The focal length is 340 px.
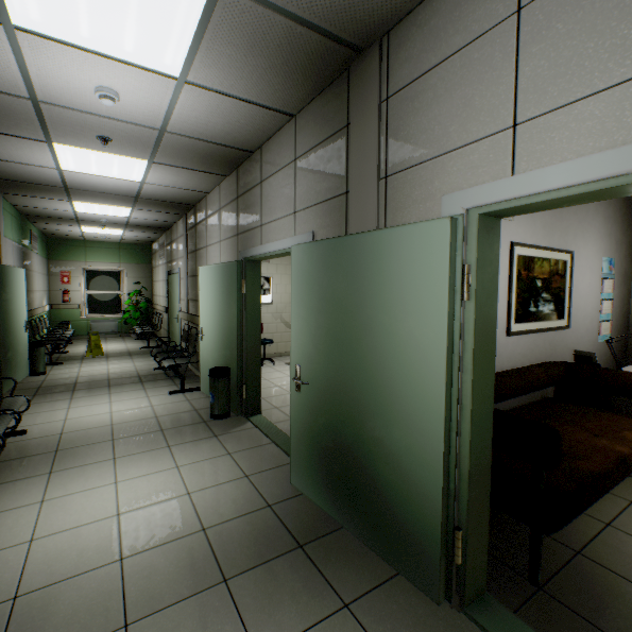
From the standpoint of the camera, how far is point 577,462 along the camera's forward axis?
2.26 m

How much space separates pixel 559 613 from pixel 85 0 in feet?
13.8

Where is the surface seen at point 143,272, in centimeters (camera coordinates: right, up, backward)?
(-620, 158, -1238)

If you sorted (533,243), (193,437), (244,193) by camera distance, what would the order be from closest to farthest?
(533,243)
(193,437)
(244,193)

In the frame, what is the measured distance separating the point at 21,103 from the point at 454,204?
3727 millimetres

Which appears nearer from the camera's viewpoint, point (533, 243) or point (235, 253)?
point (533, 243)

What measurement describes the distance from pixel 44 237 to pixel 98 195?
20.6ft

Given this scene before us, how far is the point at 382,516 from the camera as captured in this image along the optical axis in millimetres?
2098

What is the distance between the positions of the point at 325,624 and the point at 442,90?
9.30 ft

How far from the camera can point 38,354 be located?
6.65m

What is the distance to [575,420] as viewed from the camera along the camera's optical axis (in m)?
3.00

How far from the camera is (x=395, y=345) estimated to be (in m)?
1.96

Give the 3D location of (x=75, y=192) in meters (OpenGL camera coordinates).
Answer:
(-4.02, 2.07, -5.74)

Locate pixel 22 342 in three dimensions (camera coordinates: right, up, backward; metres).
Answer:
(-5.35, -0.48, -6.31)

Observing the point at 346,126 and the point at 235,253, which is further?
the point at 235,253

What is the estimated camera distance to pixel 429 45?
1.85m

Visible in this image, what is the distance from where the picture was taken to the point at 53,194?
589cm

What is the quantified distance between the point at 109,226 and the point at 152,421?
6609 mm

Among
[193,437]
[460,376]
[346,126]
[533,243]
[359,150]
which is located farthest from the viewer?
[193,437]

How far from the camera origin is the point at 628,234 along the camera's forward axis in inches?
187

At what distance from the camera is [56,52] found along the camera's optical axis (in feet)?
7.61

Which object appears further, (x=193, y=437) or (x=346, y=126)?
(x=193, y=437)

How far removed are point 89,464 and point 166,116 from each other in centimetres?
339
